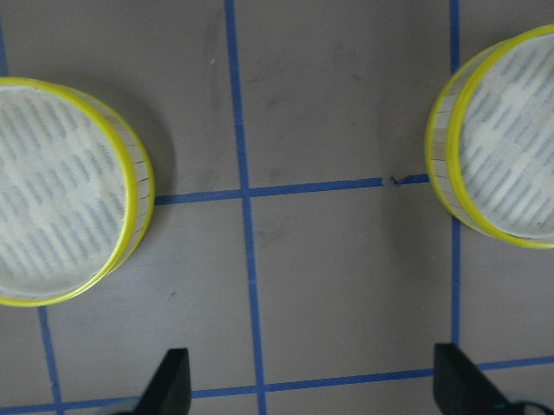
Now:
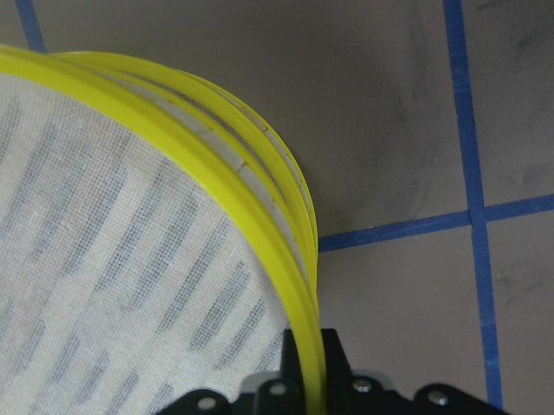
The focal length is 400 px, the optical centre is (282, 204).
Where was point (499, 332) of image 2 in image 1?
[256, 263]
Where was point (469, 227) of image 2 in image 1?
[241, 199]
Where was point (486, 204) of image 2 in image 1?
[250, 187]
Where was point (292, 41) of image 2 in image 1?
[148, 84]
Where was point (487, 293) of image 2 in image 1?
[250, 239]
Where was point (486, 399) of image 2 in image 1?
[249, 304]
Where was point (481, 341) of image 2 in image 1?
[246, 267]
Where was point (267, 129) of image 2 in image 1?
[128, 129]
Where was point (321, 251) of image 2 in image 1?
[156, 204]
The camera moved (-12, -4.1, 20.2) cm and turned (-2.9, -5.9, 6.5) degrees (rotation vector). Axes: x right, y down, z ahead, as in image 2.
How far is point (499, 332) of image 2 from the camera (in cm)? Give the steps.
In image 1: (256, 263)
Lens distortion: small
With the camera's turn undone = (256, 263) rotated by (2.9, 5.9, -6.5) degrees = (303, 243)
Shift in x = 303 − 499 = -196 px
Pixels from centre = 303 − 282 = 21 px
Depth = (focal length × move right − pixels from centre × move ahead) / shift = (400 × (-12) − 21 × 20.2) / (-196) = (-4800 − 424.2) / (-196) = -5224.2 / (-196) = 26.7 cm
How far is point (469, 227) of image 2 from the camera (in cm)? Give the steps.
In image 1: (241, 199)
Lens distortion: small
With the camera's turn undone = (241, 199) rotated by (2.9, 5.9, -6.5) degrees = (281, 181)
Shift in x = 281 − 469 = -188 px
Pixels from centre = 281 − 282 = -1 px
Depth = (focal length × move right − pixels from centre × move ahead) / shift = (400 × (-12) − (-1) × 20.2) / (-188) = (-4800 − (-20.2)) / (-188) = -4779.8 / (-188) = 25.4 cm
